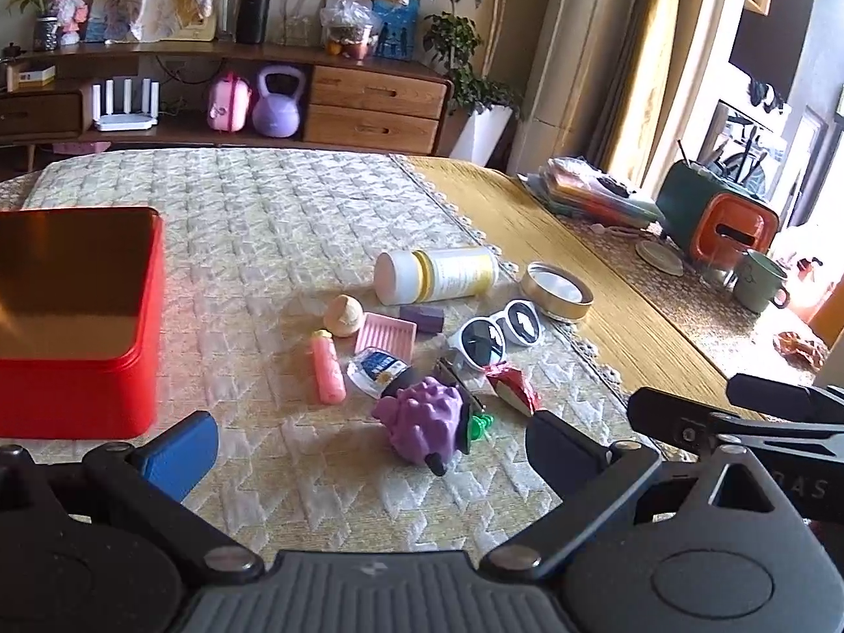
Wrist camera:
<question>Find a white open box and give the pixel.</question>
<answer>Not in view.</answer>
<question>Does the photo show a red tin? Return a boolean.</question>
<answer>True</answer>
<question>Find a red wrapper and give the pixel.</question>
<answer>(515, 386)</answer>
<question>Find a round lid. Give the pixel, then the depth in centimetres.</question>
<answer>(557, 291), 45.8 cm</answer>
